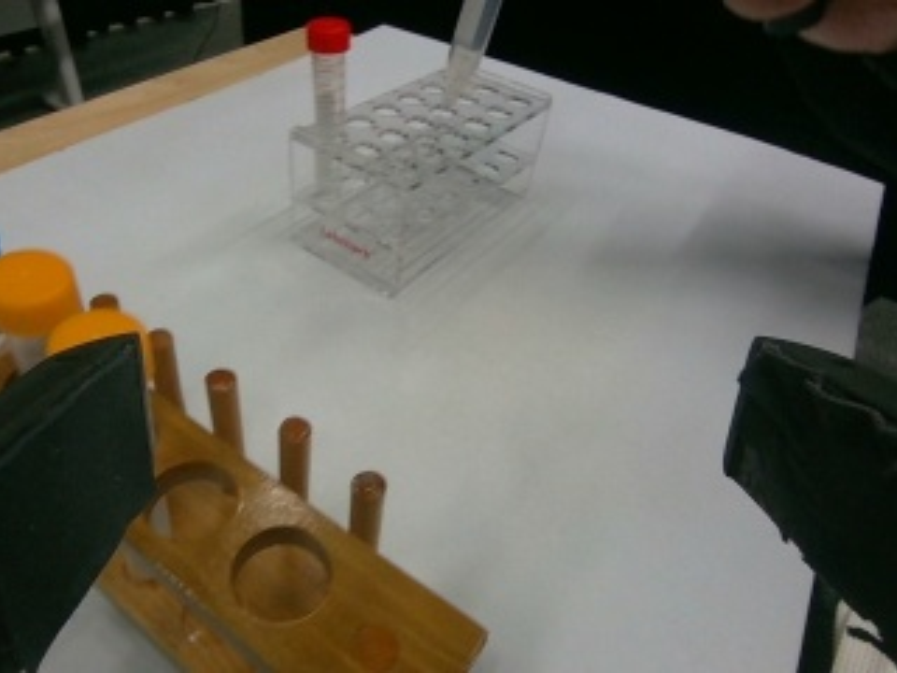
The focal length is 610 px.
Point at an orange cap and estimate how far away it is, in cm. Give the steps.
Pixel: (29, 290)
Endpoints: (16, 250), (41, 336)
Span in pixels = sqrt((41 - 16)**2 + (336 - 250)**2) = 90 px
Actual span ~ 2.2 cm
Depth = focal length * actual span / span in pixels = 610 * 2.2 / 90 = 14.9 cm
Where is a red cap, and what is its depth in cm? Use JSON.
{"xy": [329, 29], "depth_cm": 28.6}
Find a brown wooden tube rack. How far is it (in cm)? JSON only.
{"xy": [259, 593], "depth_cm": 14.8}
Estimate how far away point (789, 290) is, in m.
0.378
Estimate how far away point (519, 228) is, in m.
0.405
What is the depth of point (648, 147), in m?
0.504
